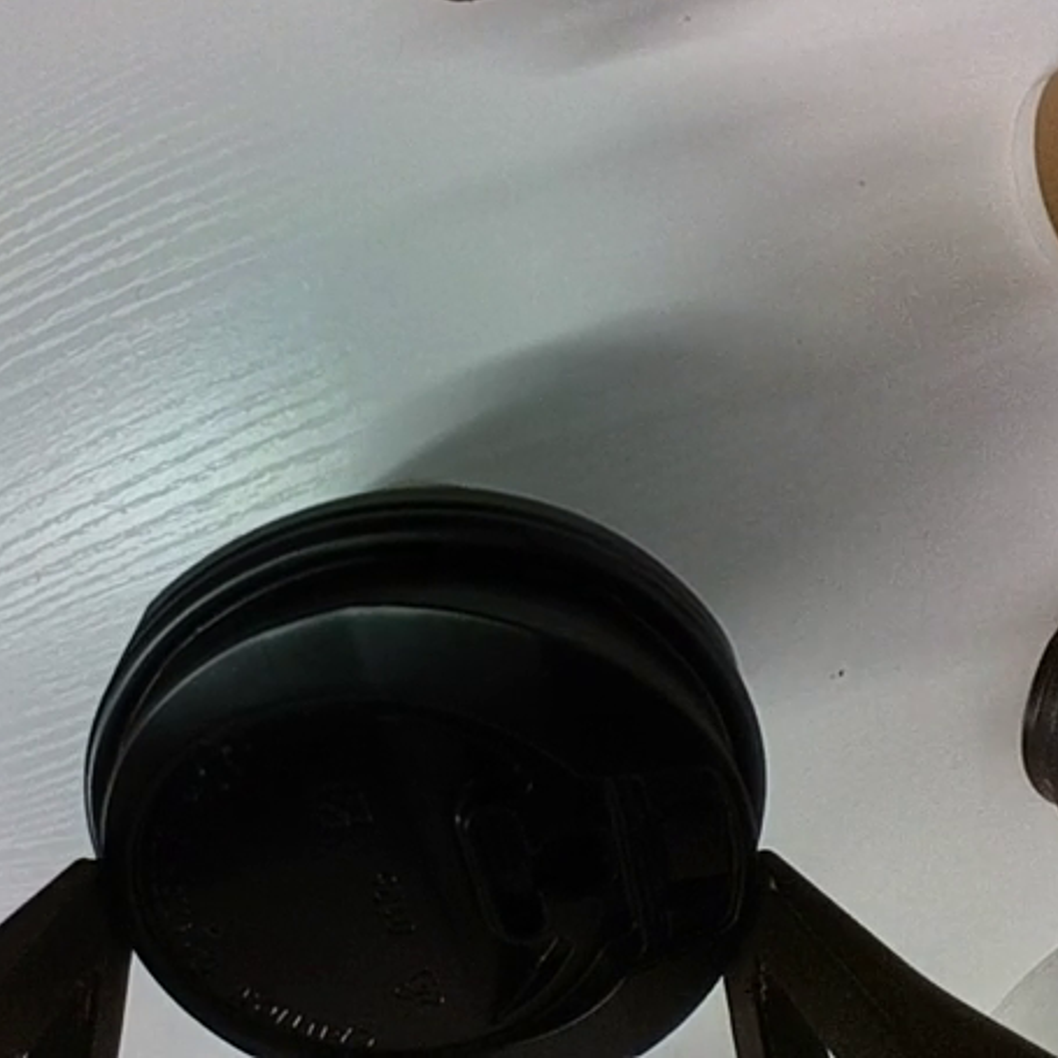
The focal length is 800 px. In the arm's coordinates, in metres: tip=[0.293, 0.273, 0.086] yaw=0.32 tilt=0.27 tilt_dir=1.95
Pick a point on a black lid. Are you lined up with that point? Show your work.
Black lid: pixel (429, 745)
Where the gripper would land: (424, 909)
Offset right in the image ≈ 0.001 m
Offset up in the image ≈ 0.029 m
Image right, in the arm's axes = (cos(yaw), sin(yaw)) = (cos(0.32), sin(0.32)) = (0.949, 0.315)
Image up, in the arm's axes = (-sin(yaw), cos(yaw)) = (-0.315, 0.949)
Move = offset right * image right + offset up * image up = 0.001 * (0.949, 0.315) + 0.029 * (-0.315, 0.949) = (-0.008, 0.028) m
Target = tip + move = (0.293, 0.273) + (-0.008, 0.028) = (0.285, 0.301) m
Length of the move = sqrt((-0.008)^2 + 0.028^2) = 0.029 m
Lined up (within 0.02 m)? 0.029 >= 0.02, so no
